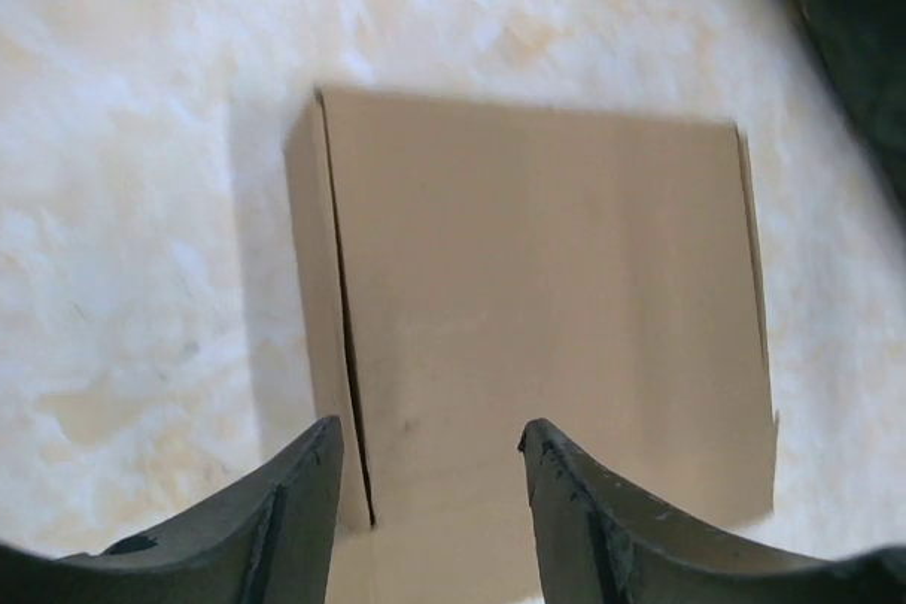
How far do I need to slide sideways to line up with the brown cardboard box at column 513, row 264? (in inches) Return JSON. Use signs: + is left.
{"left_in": -1.3}
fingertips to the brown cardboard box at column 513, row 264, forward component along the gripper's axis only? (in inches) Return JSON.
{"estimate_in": 4.9}
